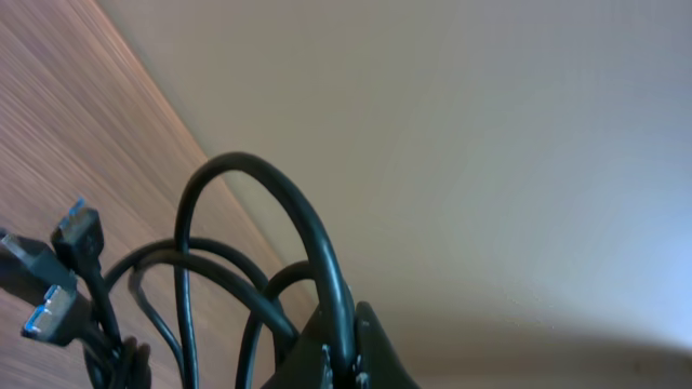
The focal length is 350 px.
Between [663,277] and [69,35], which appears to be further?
[663,277]

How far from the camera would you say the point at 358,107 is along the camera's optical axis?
390 mm

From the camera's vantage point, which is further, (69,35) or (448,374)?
(448,374)

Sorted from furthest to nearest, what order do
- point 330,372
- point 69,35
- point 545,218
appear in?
point 545,218
point 69,35
point 330,372

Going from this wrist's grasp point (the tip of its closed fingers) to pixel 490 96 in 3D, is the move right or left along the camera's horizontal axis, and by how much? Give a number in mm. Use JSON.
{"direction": "right", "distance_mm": 152}

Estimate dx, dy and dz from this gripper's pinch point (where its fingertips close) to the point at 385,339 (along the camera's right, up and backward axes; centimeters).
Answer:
(0.9, 0.4, 2.4)

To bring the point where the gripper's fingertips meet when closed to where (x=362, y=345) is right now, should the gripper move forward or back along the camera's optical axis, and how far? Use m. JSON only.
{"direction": "back", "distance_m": 0.028}

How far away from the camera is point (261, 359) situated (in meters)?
0.483

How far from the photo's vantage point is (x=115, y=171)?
31.8 cm

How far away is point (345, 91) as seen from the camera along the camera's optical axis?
0.378 meters

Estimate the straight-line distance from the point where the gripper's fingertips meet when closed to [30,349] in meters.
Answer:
0.261

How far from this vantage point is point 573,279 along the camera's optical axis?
0.577 m

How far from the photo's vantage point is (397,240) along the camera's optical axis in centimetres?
54.2

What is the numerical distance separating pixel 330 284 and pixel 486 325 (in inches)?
28.72

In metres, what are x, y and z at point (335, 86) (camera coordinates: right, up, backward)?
(-0.012, 0.116, -0.375)

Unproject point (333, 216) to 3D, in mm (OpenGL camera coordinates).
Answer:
(-19, -31, -517)

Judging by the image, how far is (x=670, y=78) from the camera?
1.112 feet

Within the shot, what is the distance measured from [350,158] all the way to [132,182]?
0.238 meters

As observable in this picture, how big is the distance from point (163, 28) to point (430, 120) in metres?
0.292

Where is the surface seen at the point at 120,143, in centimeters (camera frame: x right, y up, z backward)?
(-21.4, 4.9, -32.8)

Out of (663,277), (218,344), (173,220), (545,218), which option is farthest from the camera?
(663,277)

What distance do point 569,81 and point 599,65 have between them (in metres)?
0.027

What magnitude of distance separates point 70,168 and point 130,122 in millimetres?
82

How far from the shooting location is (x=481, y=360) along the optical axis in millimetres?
813

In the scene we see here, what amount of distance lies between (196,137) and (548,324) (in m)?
0.715

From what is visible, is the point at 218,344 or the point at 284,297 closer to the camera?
the point at 218,344

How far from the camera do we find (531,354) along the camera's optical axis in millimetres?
777
